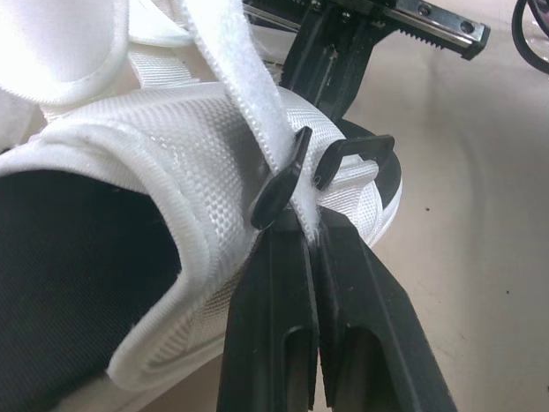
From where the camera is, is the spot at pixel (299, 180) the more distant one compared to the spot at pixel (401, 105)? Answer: No.
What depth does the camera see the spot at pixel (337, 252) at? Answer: 0.069 m.
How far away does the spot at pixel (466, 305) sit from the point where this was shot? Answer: 0.140 m.
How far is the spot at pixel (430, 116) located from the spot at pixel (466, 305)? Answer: 0.145 m.
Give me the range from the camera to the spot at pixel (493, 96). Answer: 0.264 m.
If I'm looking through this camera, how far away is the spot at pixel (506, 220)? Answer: 0.175 m.
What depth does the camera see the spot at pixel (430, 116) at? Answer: 0.239 m.
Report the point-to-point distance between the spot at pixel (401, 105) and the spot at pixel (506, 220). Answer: 0.108 m.
